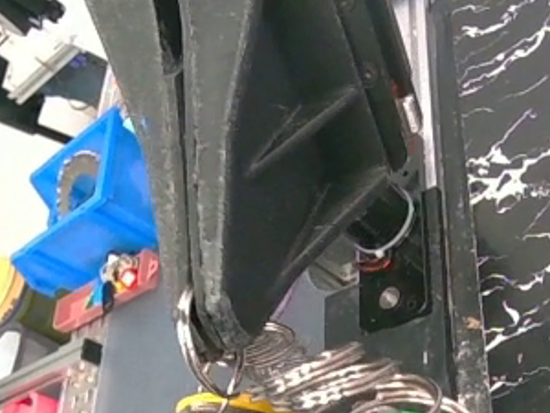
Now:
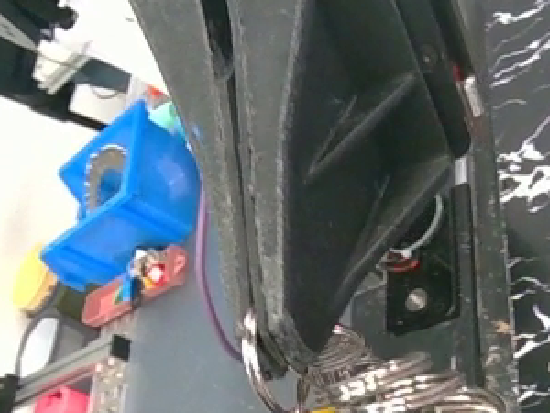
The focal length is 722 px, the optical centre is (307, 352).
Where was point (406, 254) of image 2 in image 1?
[378, 254]
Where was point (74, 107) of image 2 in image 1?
[42, 119]
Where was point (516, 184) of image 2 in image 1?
[484, 187]
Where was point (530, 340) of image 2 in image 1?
[499, 334]
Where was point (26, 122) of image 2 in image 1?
out of view
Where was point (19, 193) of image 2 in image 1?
out of view
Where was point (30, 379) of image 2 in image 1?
out of view
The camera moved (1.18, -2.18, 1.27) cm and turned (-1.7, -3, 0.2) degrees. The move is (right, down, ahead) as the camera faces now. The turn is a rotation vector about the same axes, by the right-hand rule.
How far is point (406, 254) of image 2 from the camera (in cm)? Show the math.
Match in image 1: (378, 254)
Lens distortion: small
With the camera's turn undone = (378, 254) rotated by (1.7, 3, -0.2) degrees = (416, 231)
Parallax in y = 231 - 254 = -23 px
Pixels from centre = 231 - 352 = -121 px
Depth = (focal length * move down - pixels from centre * move ahead) / parallax = (722 * (-2.18) - (-121) * 1.27) / (-23) = (-1573.96 - (-153.67)) / (-23) = -1420.29 / (-23) = 61.8 cm
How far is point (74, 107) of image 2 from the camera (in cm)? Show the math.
Match in image 1: (42, 119)
Lens distortion: small
With the camera's turn undone = (42, 119) rotated by (1.7, 3, -0.2) degrees = (81, 100)
Parallax in x = 81 - 74 = 7 px, too small to triangulate
Depth ≈ 184.4 cm
